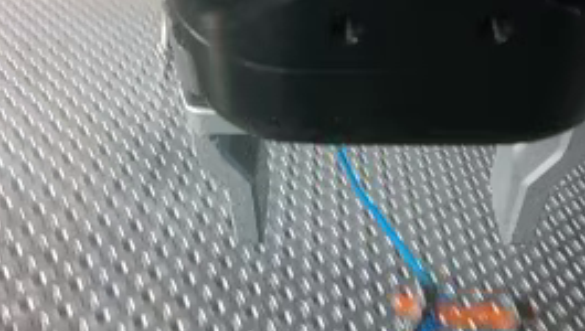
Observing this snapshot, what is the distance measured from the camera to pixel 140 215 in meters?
0.453

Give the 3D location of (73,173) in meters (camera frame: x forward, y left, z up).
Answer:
(0.479, 0.152, -0.006)

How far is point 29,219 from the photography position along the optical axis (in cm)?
43.0

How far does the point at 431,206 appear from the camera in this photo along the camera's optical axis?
1.736ft

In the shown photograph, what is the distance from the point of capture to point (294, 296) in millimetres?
415

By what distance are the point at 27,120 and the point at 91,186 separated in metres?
0.093

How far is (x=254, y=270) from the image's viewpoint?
434 mm

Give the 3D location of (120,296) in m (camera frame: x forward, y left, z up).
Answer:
(0.390, 0.099, -0.076)

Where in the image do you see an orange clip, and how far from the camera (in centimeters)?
(458, 312), 43.2 centimeters

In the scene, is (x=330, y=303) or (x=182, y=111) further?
(x=182, y=111)

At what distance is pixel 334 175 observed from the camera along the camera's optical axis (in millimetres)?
541

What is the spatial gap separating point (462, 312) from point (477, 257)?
0.212 ft

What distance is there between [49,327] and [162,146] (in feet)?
0.641

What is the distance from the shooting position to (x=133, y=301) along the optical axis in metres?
0.388

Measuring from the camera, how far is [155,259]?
0.420m

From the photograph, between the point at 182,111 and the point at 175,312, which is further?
the point at 182,111

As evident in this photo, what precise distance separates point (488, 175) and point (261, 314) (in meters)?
0.283

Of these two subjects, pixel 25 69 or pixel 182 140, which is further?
pixel 25 69
